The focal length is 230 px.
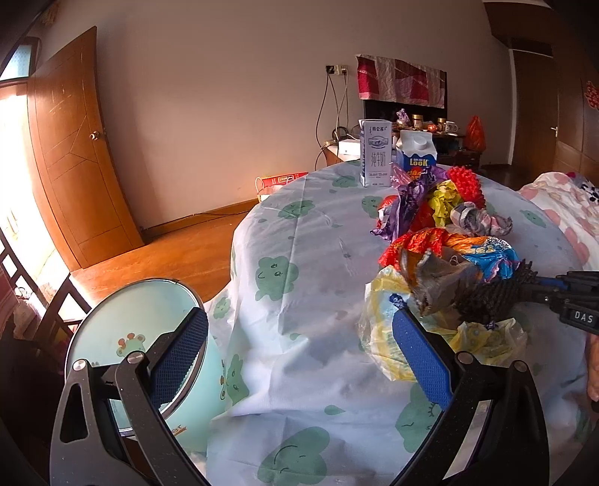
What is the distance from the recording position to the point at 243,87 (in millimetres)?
1301

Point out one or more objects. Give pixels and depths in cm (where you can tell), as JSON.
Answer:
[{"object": "yellow-white plastic bag", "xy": [378, 329], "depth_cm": 14.5}, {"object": "pale green bin", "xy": [131, 337], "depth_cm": 27.6}, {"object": "blue carton", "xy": [416, 155], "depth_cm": 38.2}, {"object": "white milk carton", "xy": [375, 153], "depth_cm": 39.1}, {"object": "wooden chair", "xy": [55, 310]}]

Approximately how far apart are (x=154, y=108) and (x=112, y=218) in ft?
2.897

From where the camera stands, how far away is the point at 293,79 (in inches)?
53.29

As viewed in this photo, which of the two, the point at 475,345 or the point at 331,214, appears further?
the point at 331,214

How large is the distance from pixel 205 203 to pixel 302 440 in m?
1.789

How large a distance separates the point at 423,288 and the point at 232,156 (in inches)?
66.26

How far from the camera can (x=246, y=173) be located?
166.3 cm

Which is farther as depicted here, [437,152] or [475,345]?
[437,152]

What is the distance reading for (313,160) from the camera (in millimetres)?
1747

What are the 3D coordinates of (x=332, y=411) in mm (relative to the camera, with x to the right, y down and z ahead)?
(21, 110, 124)

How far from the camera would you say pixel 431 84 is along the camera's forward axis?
1.390 metres

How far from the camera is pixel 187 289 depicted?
9.88 inches

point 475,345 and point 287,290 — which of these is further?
point 287,290

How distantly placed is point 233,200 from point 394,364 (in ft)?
5.826

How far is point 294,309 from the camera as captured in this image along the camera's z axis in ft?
0.643

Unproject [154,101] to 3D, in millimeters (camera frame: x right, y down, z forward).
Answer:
(-1022, -1013, 1141)

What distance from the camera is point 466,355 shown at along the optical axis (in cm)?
6.2
